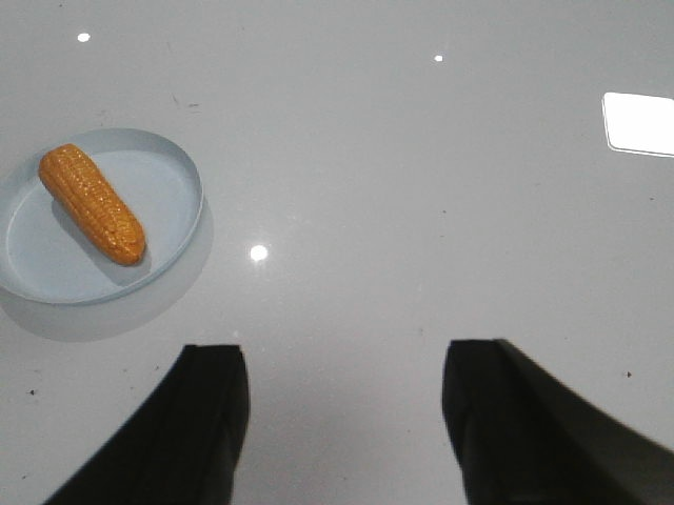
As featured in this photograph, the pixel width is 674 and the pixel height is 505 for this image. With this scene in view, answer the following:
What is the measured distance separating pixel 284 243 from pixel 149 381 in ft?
0.493

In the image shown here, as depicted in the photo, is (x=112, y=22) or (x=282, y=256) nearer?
(x=282, y=256)

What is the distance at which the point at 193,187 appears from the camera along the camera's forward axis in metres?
0.477

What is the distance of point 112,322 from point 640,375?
0.396 m

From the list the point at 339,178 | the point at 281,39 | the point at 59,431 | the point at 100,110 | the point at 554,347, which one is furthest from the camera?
the point at 281,39

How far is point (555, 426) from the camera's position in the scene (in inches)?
3.16

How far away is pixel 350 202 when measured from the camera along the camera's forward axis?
0.466 metres

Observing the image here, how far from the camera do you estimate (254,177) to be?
484 mm

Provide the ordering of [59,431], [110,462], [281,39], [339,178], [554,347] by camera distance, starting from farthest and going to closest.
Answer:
[281,39] → [339,178] → [554,347] → [59,431] → [110,462]

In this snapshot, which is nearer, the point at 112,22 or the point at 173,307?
the point at 173,307

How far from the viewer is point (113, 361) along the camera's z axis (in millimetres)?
388

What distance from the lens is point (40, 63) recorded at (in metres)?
0.575

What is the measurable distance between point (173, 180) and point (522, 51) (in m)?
0.403

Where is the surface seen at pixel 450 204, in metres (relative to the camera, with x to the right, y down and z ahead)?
(0.104, -0.032, 0.463)

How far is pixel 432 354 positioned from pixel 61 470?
0.873ft

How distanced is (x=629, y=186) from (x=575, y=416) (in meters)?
0.461

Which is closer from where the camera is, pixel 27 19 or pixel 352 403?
pixel 352 403

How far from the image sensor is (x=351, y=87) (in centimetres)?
54.9

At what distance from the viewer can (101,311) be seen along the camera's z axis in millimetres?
410

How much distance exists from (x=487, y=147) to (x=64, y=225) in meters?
0.392

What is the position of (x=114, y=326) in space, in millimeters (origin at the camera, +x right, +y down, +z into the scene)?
(-169, 67, 403)

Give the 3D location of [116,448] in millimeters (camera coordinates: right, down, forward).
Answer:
(-33, 32, 79)

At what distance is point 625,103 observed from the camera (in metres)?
0.532
